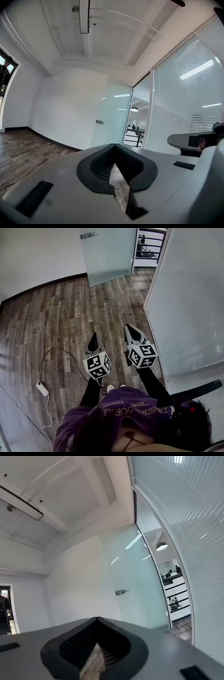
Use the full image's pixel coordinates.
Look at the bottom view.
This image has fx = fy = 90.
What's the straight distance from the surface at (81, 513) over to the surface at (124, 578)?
~2.27 metres.

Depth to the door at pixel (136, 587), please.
~1.65 metres.

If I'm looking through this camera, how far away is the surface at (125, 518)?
~2.17 metres.

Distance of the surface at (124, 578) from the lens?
~1.72 metres.

